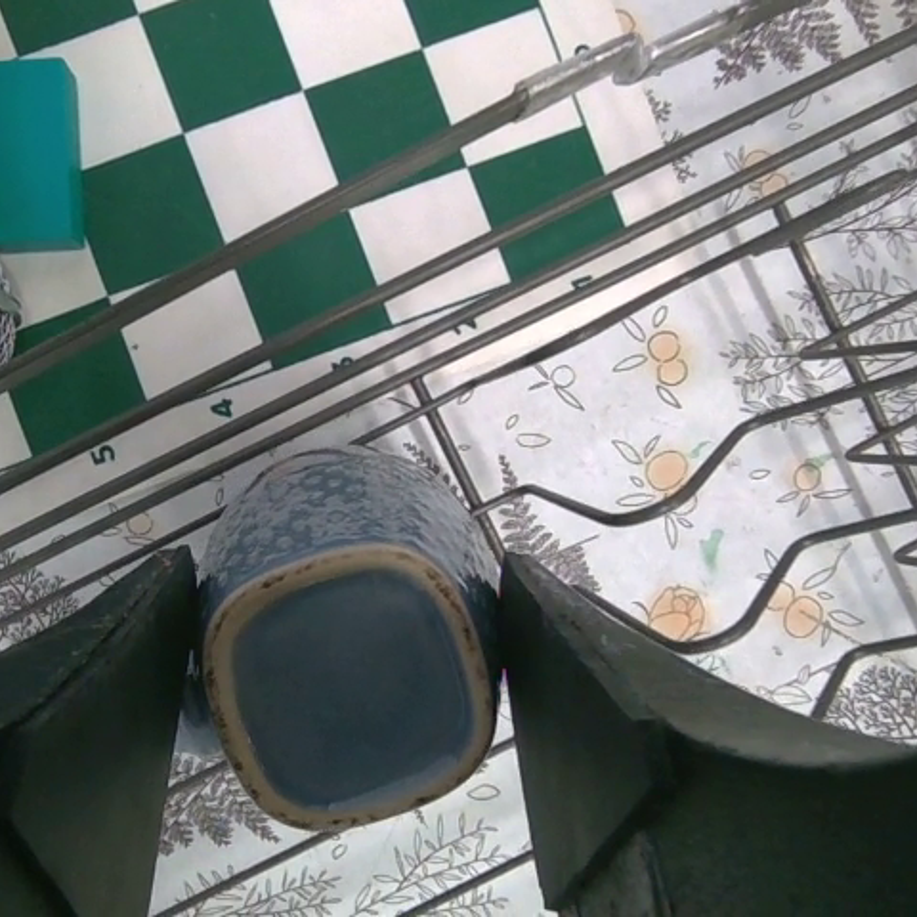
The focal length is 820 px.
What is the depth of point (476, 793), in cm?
24.3
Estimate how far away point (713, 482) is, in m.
0.243
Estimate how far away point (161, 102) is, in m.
0.236
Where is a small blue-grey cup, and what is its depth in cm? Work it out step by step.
Position in the image: (346, 654)
Edges: (201, 641), (493, 635)
Apparent size = √((493 - 201)² + (641 - 635)²) = 292 px
Real size ≈ 4.5 cm
Distance = focal length × real size / apparent size = 820 × 4.5 / 292 = 12.6 cm
